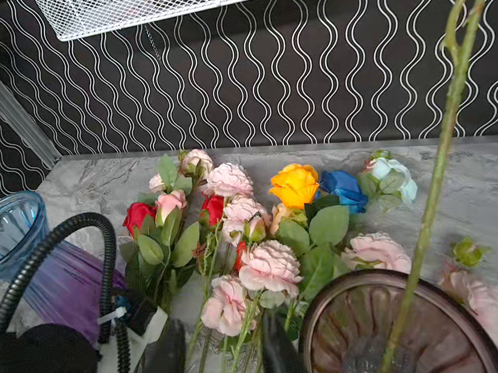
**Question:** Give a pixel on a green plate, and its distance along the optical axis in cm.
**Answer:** This image doesn't seem to have a green plate in it.

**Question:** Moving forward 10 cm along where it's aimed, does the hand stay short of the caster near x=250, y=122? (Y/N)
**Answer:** I don't see the caster anywhere in the frame.

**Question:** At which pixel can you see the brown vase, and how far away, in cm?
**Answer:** x=414, y=366, 19.0 cm

